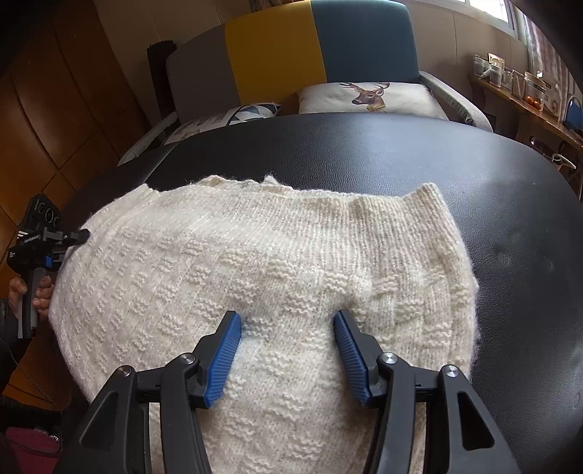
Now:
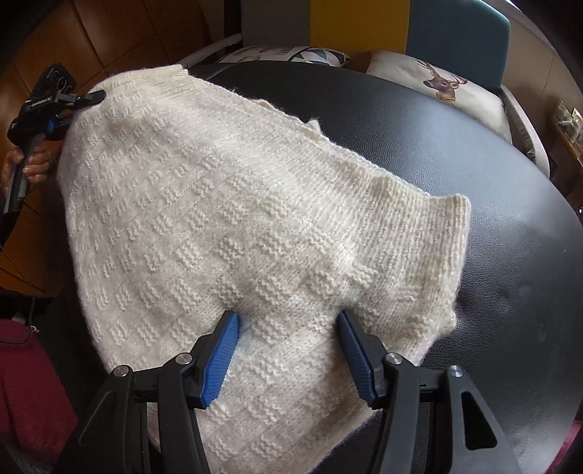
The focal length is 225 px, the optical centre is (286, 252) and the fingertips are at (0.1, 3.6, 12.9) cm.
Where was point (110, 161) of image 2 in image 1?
[89, 278]
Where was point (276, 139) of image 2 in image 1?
[246, 205]
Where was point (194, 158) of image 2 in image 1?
[175, 249]
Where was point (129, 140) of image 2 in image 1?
[104, 253]
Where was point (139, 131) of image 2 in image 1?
[113, 243]
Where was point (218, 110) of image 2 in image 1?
[180, 201]
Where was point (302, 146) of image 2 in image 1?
[273, 202]
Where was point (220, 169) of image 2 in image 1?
[208, 251]
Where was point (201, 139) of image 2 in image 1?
[173, 229]
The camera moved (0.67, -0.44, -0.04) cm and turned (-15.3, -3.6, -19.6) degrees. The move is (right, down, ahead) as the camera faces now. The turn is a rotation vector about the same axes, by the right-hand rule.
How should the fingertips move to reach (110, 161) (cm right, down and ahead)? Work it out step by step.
Same point in image 1: (89, 278)
Lens distortion: too large to triangulate
Estimated depth ≈ 14.8 cm
Right of the camera ≈ -16.3 cm
Down from the camera ≈ -8.5 cm
Offset = (right, down, depth) − fingertips = (-16.3, -8.5, 14.8) − (0.1, 3.6, 12.9) = (-16.4, -12.1, 1.9) cm
Would closing now pinch that exact spot? no
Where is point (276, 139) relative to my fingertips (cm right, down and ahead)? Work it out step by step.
Same point in image 1: (246, 205)
Lens distortion: too large to triangulate
Estimated depth ≈ 16.1 cm
Right of the camera ≈ -0.7 cm
Down from the camera ≈ -8.9 cm
Offset = (right, down, depth) − fingertips = (-0.7, -8.9, 16.1) − (0.1, 3.6, 12.9) = (-0.8, -12.5, 3.2) cm
Would closing now pinch that exact spot? no
